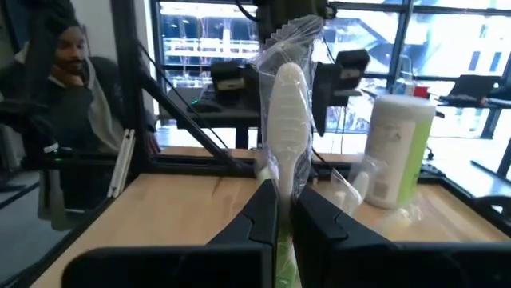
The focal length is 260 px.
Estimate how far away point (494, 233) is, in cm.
46.0
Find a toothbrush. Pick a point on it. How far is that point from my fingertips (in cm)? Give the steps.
Where the fingertips would meet: at (285, 188), depth ≈ 10.9 cm
Toothbrush: at (288, 125), depth ≈ 9.3 cm
Ahead = object depth − fingertip depth = 9.3 − 10.9 = -1.6 cm
Right of the fingertips ≈ 0.0 cm
Down from the fingertips ≈ -2.5 cm
Distance = √(ahead² + right² + down²) = √((-1.6)² + 0.0² + (-2.5)²) = 3.0 cm
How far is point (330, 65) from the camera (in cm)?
29.0
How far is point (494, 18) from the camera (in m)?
3.003
